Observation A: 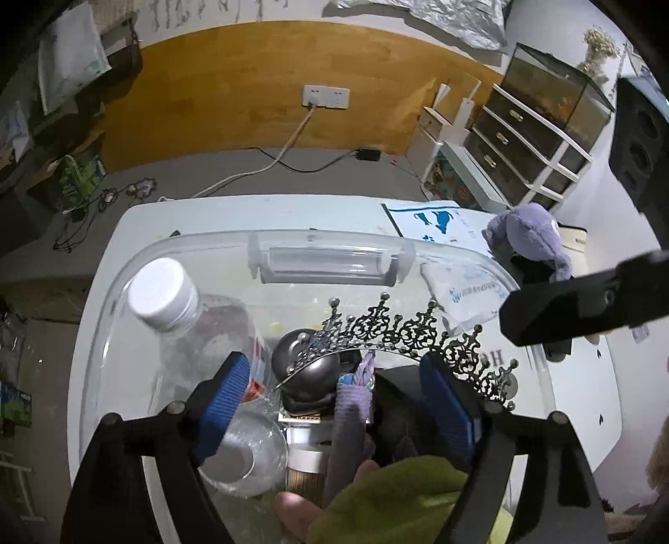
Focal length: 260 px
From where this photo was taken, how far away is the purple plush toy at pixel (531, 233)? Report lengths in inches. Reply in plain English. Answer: The estimated depth of the purple plush toy at pixel (531, 233) from the camera is 12.9 inches.
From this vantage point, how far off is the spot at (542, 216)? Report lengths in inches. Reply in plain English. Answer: Seen from the camera, the spot at (542, 216) lies at a depth of 12.4 inches.
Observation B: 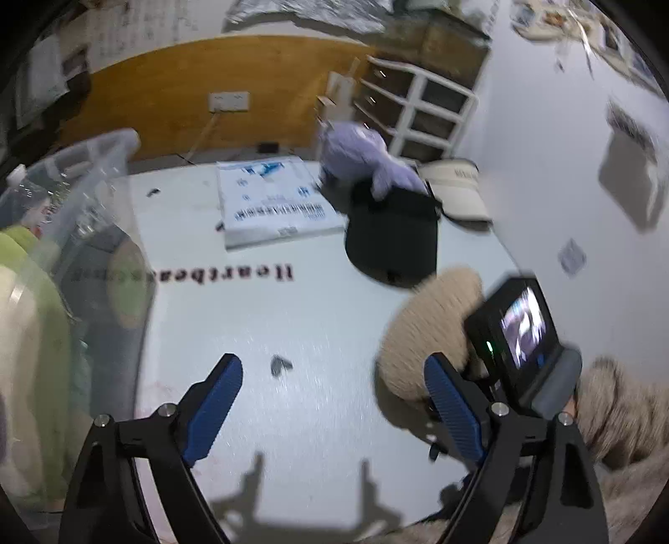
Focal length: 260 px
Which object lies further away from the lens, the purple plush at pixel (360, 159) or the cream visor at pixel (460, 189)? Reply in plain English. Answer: In this photo, of the purple plush at pixel (360, 159) and the cream visor at pixel (460, 189), the more distant one is the cream visor.
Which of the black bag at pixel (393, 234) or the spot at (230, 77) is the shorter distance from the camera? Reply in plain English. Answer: Between the spot at (230, 77) and the black bag at pixel (393, 234), the nearer to the camera turns out to be the black bag at pixel (393, 234).
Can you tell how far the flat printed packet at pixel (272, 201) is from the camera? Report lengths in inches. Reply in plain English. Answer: Judging by eye, the flat printed packet at pixel (272, 201) is 16.2 inches from the camera.
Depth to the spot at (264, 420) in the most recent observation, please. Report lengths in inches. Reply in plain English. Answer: The spot at (264, 420) in the most recent observation sits 8.8 inches from the camera.
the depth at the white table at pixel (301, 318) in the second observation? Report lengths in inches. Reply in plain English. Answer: The depth of the white table at pixel (301, 318) in the second observation is 12.0 inches.
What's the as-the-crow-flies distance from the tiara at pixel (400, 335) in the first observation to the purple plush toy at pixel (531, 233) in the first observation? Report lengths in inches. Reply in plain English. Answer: The tiara at pixel (400, 335) in the first observation and the purple plush toy at pixel (531, 233) in the first observation sit about 13.4 inches from each other.
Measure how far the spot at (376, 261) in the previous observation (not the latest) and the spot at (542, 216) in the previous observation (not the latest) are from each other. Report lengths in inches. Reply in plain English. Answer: Measured point to point, the spot at (376, 261) in the previous observation (not the latest) and the spot at (542, 216) in the previous observation (not the latest) are 15.1 inches apart.
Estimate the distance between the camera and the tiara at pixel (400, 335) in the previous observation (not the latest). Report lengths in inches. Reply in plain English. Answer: The tiara at pixel (400, 335) in the previous observation (not the latest) has a depth from the camera of 7.4 inches.
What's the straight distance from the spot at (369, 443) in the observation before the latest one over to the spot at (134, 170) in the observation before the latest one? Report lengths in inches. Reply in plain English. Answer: The spot at (134, 170) in the observation before the latest one lies at a distance from the spot at (369, 443) in the observation before the latest one of about 47.7 inches.
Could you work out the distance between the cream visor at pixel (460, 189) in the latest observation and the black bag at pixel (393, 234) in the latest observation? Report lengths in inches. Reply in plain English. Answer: distance from the cream visor at pixel (460, 189) in the latest observation to the black bag at pixel (393, 234) in the latest observation is roughly 10.7 inches
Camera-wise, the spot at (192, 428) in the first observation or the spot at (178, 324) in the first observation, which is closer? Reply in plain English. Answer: Depth-wise, of the spot at (192, 428) in the first observation and the spot at (178, 324) in the first observation, the nearer is the spot at (192, 428) in the first observation.
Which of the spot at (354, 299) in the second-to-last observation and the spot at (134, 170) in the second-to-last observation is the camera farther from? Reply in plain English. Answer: Between the spot at (134, 170) in the second-to-last observation and the spot at (354, 299) in the second-to-last observation, the one that lies farther from the camera is the spot at (134, 170) in the second-to-last observation.
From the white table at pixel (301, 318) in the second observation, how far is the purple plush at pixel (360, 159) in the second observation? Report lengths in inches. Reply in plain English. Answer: Going straight from the white table at pixel (301, 318) in the second observation to the purple plush at pixel (360, 159) in the second observation covers 9.7 inches.
